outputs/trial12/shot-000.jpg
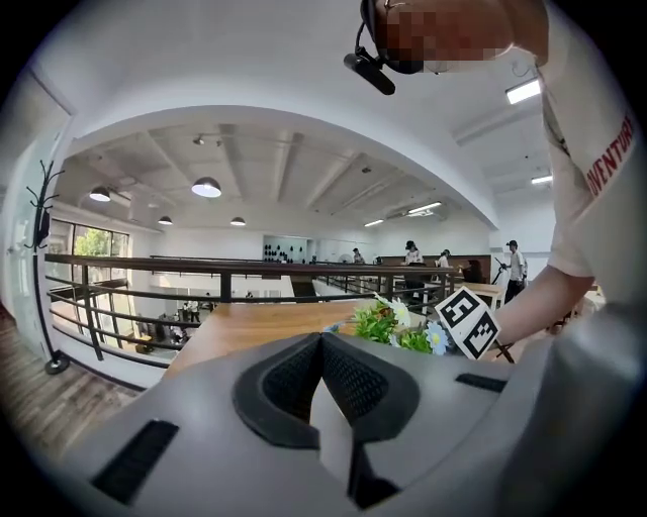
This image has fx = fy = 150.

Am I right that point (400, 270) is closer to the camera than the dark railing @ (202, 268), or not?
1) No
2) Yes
1
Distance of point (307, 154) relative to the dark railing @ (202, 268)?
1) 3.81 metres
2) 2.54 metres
1
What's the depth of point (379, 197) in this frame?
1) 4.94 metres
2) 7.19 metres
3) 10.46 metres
1
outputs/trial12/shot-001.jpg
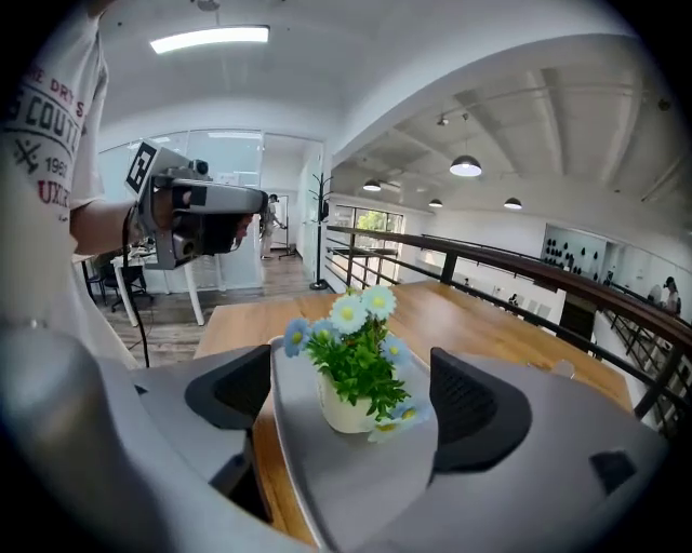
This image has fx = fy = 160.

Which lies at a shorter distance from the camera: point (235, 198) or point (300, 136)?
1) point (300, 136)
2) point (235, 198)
2
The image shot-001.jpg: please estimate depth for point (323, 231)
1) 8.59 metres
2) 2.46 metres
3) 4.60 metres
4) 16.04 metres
2
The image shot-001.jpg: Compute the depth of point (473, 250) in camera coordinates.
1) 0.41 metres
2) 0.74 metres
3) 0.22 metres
2
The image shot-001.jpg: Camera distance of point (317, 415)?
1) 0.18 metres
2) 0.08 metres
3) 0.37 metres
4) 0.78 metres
1
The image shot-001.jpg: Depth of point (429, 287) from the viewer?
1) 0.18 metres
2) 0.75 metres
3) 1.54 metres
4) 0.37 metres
2
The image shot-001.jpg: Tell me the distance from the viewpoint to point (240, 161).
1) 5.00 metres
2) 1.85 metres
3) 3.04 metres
2
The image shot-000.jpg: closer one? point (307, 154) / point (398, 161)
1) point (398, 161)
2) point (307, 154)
1
